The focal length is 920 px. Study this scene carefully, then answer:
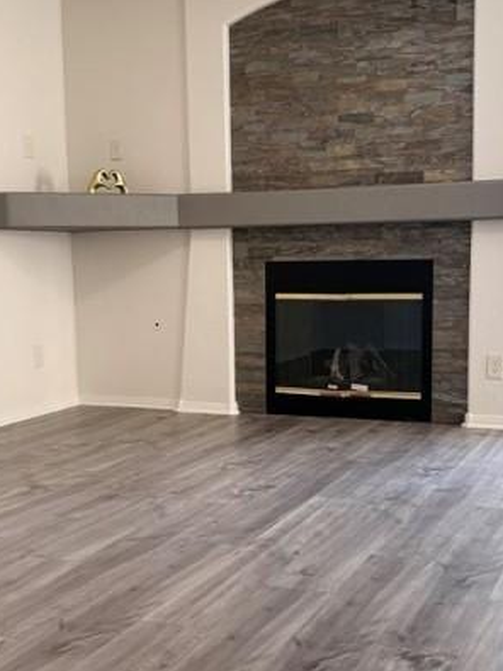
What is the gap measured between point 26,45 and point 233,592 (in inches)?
152

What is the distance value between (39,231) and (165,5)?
146 cm

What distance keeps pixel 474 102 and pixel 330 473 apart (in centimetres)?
207

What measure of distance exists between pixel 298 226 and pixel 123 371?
1.43 metres

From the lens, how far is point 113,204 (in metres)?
5.04

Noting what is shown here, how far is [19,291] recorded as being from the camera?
524 cm

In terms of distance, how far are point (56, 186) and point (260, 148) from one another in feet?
4.27

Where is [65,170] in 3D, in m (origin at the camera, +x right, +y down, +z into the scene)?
(-1.13, -1.00, 5.66)

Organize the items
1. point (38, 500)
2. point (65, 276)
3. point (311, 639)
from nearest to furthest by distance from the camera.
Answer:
point (311, 639)
point (38, 500)
point (65, 276)

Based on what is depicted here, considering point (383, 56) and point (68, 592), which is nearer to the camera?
point (68, 592)

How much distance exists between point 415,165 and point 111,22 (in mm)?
2025

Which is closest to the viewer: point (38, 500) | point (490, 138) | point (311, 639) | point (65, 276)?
point (311, 639)

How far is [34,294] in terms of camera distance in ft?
17.6

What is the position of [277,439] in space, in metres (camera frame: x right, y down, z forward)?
(0.13, 0.51, 4.53)

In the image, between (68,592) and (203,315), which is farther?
(203,315)

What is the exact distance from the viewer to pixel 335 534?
9.68 ft

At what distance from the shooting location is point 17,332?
17.1ft

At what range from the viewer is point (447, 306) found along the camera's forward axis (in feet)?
15.7

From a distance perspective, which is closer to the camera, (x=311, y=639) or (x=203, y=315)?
(x=311, y=639)

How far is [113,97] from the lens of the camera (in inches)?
217

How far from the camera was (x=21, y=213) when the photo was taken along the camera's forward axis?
191 inches

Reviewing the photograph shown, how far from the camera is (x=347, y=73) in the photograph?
193 inches

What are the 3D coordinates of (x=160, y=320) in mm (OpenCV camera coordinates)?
(-536, -88, 5468)
